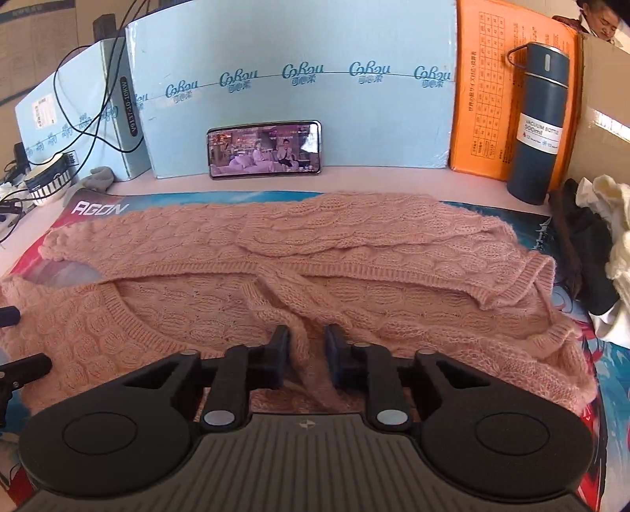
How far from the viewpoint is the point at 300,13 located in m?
0.278

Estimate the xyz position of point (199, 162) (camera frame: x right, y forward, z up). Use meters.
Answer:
(-0.165, 0.421, 0.156)

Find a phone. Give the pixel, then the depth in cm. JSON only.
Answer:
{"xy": [265, 154], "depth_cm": 38.7}

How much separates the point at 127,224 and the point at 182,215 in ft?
0.253

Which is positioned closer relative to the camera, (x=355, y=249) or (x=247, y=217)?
(x=355, y=249)

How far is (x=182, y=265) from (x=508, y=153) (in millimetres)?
458

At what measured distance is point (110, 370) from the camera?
0.147m

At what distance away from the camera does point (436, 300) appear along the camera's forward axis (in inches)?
7.37

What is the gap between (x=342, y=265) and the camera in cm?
21.8

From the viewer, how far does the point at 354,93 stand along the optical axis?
34.4 cm

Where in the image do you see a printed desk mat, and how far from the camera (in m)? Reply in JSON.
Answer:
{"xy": [95, 209], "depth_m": 0.377}

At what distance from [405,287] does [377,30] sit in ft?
1.083

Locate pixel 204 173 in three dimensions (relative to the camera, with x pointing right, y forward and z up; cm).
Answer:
(-15.8, 43.3, 14.1)

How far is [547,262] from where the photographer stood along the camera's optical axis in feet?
0.561

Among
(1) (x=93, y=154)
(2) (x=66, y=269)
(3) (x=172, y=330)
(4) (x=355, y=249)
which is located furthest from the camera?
(1) (x=93, y=154)

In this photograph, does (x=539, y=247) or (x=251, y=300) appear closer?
(x=251, y=300)

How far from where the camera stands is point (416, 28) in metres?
0.276

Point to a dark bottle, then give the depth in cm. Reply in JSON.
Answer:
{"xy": [540, 126], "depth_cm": 25.4}

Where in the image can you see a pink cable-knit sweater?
(354, 268)

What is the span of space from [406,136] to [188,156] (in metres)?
0.331

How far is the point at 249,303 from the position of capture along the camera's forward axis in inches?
7.46
